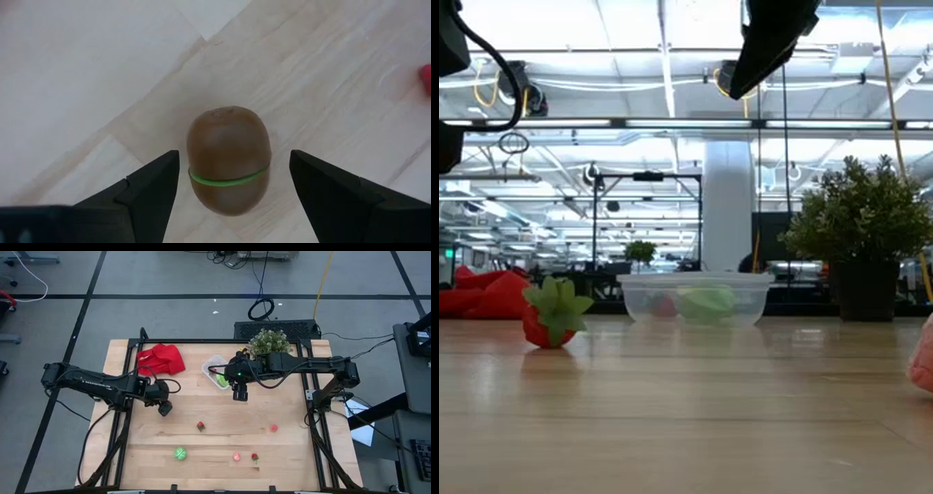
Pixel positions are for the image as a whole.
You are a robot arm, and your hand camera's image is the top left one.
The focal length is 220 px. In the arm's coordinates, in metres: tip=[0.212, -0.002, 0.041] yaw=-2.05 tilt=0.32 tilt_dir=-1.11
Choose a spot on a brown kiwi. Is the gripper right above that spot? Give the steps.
Brown kiwi: pixel (229, 168)
Spot straight below the gripper: (233, 158)
Gap right in the image ≈ -0.002 m
Gap up in the image ≈ -0.005 m
Image right, in the arm's axes = (cos(yaw), sin(yaw)) = (cos(-2.05), sin(-2.05)) = (-0.461, -0.887)
Image up, in the arm's axes = (-sin(yaw), cos(yaw)) = (0.887, -0.461)
Move = gap right × image right + gap up × image up = -0.002 × (-0.461, -0.887) + (-0.005) × (0.887, -0.461) = (-0.004, 0.004) m
Goal = tip + move = (0.212, -0.002) + (-0.004, 0.004) = (0.208, 0.002) m
Distance to move = √((-0.004)² + 0.004²) = 0.006 m
Lined up (within 0.02 m)? 0.006 < 0.02, so yes
